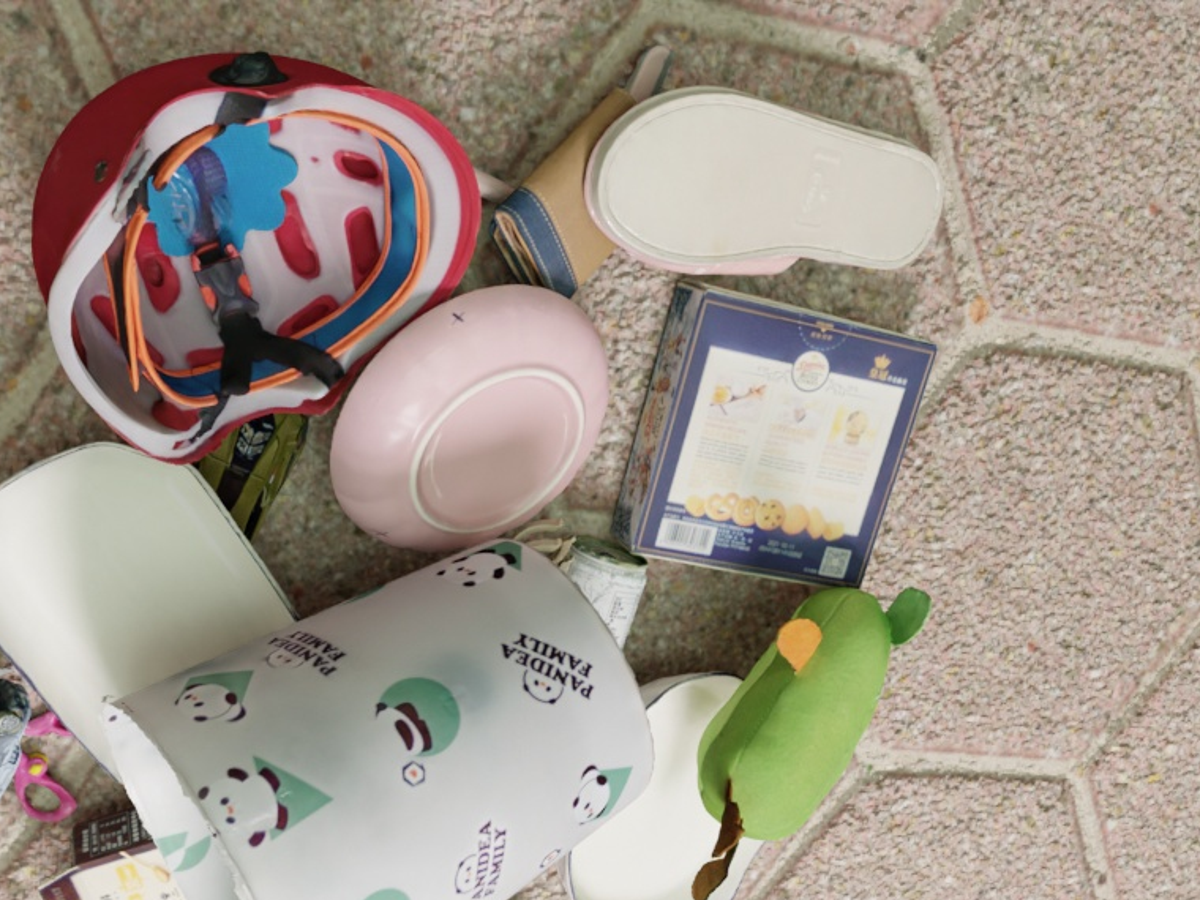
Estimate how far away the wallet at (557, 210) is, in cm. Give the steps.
Endpoints: (638, 99), (497, 246)
Physical span ≈ 12.3 cm
Span in pixels = √((638 − 497)² + (246 − 99)²) = 204 px
Focal length ≈ 1450 px
Depth = focal length × physical span / span in pixels = 1450 × 12.3 / 204 = 87.4 cm
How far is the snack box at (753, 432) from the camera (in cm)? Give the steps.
Endpoints: (803, 308), (732, 571)
Physical span ≈ 18.5 cm
Span in pixels = √((803 − 732)² + (571 − 308)²) = 272 px
Depth = focal length × physical span / span in pixels = 1450 × 18.5 / 272 = 98.6 cm
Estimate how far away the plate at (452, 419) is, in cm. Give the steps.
Endpoints: (336, 419), (604, 417)
Physical span ≈ 16.3 cm
Span in pixels = √((604 − 336)² + (419 − 417)²) = 268 px
Depth = focal length × physical span / span in pixels = 1450 × 16.3 / 268 = 88.2 cm
